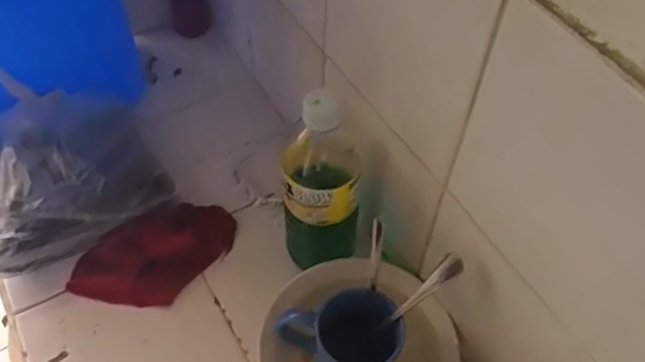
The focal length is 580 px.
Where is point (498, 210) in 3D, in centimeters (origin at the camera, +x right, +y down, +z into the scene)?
(17.8, 3.0, 58.2)

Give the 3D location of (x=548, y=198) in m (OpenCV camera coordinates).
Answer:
(0.220, 0.017, 0.560)

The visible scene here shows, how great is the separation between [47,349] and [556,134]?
56.1 centimetres

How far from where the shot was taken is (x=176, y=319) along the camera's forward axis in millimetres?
632

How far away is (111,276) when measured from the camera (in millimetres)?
631

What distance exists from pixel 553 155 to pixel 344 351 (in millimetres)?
274

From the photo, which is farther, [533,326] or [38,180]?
[38,180]

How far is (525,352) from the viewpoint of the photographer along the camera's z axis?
556 mm

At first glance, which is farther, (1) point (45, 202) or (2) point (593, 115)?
(1) point (45, 202)

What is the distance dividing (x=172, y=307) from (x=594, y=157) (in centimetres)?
46.2

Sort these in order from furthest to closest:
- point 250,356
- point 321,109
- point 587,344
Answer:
point 250,356 > point 587,344 > point 321,109

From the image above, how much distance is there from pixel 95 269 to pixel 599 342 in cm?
51.9

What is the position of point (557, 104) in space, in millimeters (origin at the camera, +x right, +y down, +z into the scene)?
(222, -73, 543)

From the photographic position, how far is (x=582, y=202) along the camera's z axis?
54.6 centimetres

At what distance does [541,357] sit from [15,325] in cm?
54.6

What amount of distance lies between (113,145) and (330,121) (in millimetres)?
318

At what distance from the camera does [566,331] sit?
54.2cm

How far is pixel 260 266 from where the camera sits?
0.67 metres

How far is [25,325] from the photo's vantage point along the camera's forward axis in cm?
62.6

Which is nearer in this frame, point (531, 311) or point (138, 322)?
point (531, 311)

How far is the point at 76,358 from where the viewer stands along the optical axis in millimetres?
601

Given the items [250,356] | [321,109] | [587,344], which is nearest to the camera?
[321,109]

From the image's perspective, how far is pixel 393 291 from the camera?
586mm
